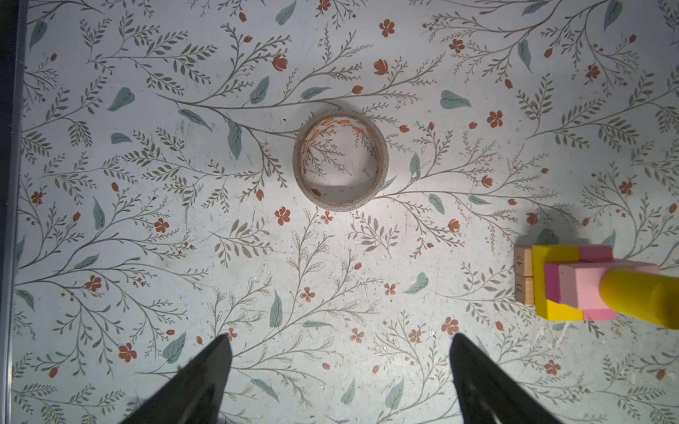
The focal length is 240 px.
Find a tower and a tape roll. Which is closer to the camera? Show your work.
Tower: at (573, 282), depth ≈ 18.1 cm
Tape roll: at (341, 161), depth ≈ 24.7 cm
Compare the depths: 18.1 < 24.7
Closer: tower
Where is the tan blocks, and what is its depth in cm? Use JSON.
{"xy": [523, 273], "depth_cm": 22.4}
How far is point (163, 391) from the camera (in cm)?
6.6
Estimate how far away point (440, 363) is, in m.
0.24
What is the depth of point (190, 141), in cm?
25.2
